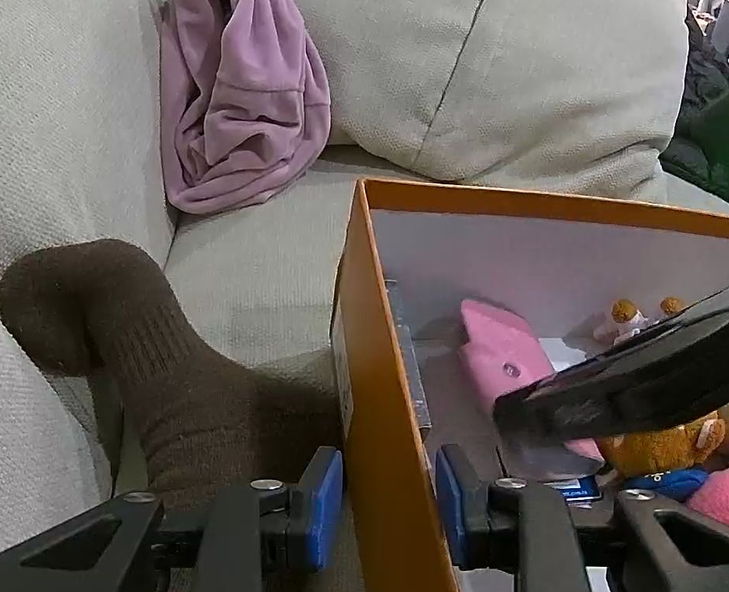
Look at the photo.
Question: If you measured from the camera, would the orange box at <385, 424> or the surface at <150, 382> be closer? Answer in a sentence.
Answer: The orange box at <385, 424> is closest.

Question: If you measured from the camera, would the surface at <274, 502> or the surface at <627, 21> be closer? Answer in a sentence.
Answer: The surface at <274, 502> is closest.

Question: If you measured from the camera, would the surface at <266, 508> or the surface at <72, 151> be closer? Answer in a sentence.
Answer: The surface at <266, 508> is closest.

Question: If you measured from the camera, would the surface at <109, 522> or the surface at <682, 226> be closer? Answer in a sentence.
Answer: The surface at <109, 522> is closest.

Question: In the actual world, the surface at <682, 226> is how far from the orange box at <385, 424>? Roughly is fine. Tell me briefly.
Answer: Around 20 cm.

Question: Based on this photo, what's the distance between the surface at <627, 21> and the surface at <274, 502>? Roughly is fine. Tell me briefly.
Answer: Estimated: 54 cm.

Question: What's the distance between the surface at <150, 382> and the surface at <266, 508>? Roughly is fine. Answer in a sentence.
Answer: It comes to 17 cm.

